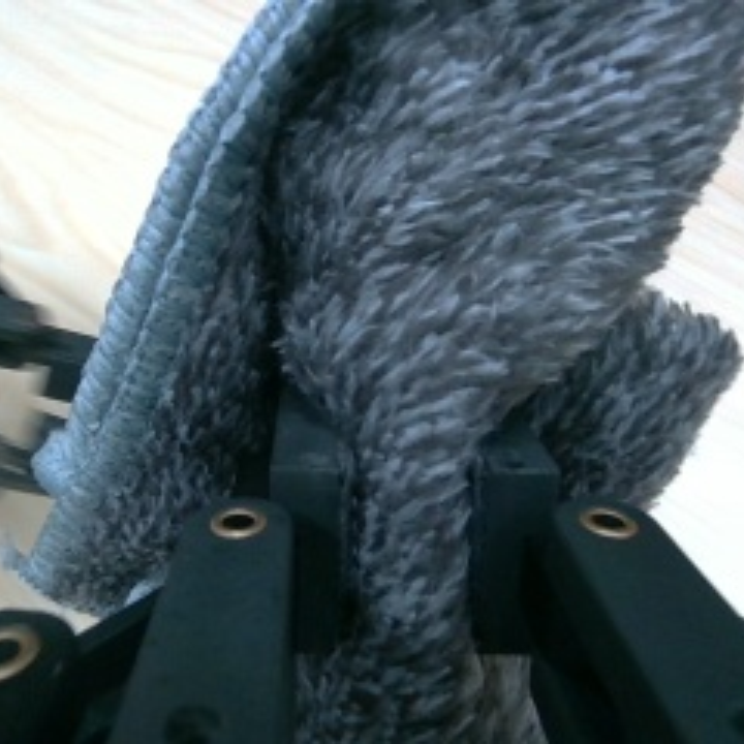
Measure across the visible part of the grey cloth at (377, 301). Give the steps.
Actual span ≈ 7.6 cm
Edge pixels: (152, 201), (693, 441)
Apparent span = sqrt((693 - 152)^2 + (441 - 201)^2) = 592 px
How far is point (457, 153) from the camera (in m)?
0.073
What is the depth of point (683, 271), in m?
0.275
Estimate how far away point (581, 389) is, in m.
0.087
